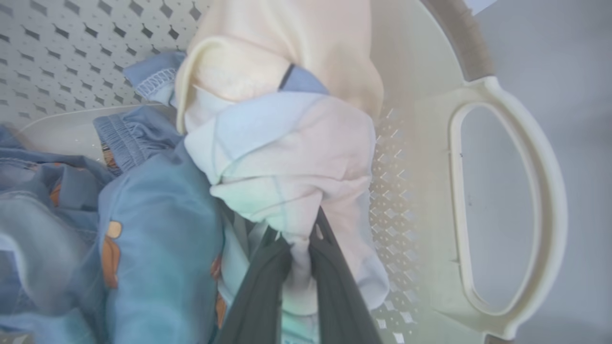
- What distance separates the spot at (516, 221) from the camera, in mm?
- 342 millimetres
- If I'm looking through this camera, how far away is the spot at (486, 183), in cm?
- 32.5 centimetres
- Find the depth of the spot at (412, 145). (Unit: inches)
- 5.3 inches
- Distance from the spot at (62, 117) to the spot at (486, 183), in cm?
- 46.3 centimetres
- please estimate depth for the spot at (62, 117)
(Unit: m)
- 0.159 metres
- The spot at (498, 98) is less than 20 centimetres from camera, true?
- Yes
